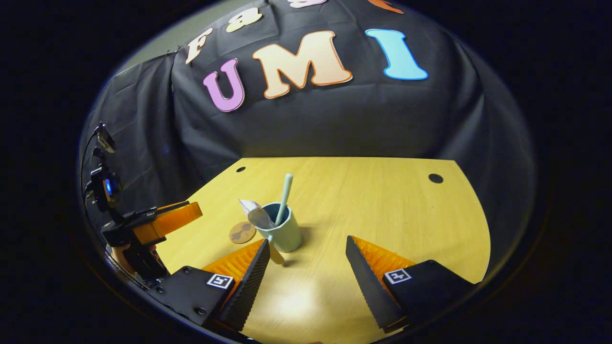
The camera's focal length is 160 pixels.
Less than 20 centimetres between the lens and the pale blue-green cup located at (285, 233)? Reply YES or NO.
NO.
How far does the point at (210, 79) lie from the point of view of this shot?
50.6 centimetres.
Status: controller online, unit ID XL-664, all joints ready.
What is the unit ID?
XL-664
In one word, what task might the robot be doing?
unclear
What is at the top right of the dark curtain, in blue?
a letter I
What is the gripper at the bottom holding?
nothing
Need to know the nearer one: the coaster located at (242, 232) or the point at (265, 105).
The coaster located at (242, 232).
